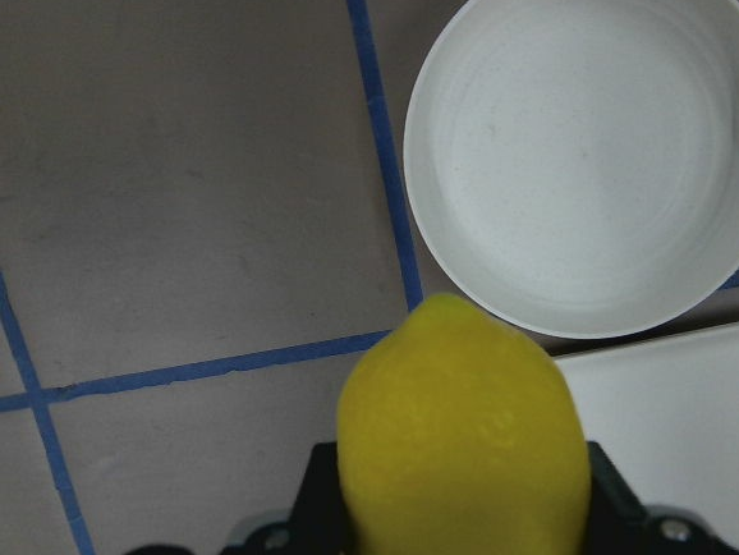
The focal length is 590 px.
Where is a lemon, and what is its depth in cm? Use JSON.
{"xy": [464, 469], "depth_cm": 12.0}
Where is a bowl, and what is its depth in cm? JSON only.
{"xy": [597, 129], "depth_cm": 32.4}
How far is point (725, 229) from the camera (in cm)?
32.3
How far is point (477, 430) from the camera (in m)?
0.122
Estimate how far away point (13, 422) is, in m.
0.363
